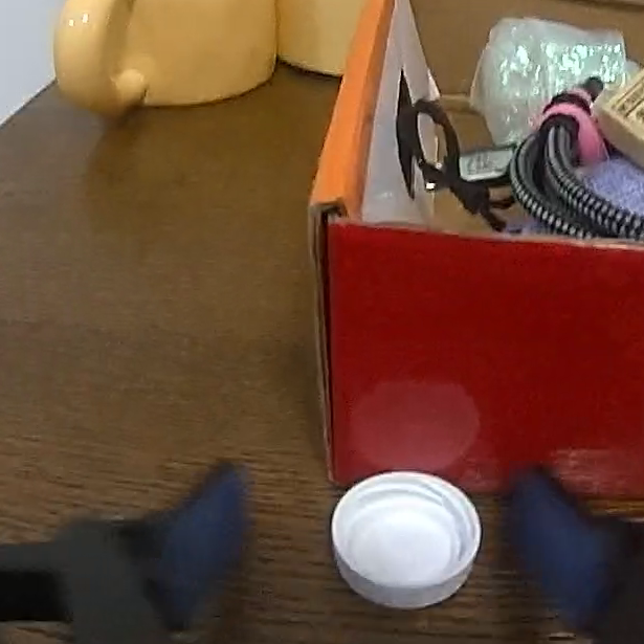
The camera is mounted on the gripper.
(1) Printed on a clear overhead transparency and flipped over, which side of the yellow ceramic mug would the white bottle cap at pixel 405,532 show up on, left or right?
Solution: left
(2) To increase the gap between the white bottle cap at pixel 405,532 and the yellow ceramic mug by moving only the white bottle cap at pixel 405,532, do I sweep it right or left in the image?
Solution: right
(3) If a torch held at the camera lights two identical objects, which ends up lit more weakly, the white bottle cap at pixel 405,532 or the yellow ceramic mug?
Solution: the yellow ceramic mug
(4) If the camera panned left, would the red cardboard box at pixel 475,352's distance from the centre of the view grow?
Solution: yes
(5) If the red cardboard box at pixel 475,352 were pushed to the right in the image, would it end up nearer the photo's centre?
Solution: no
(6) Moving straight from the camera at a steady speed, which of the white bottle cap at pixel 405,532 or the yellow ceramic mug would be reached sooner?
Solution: the white bottle cap
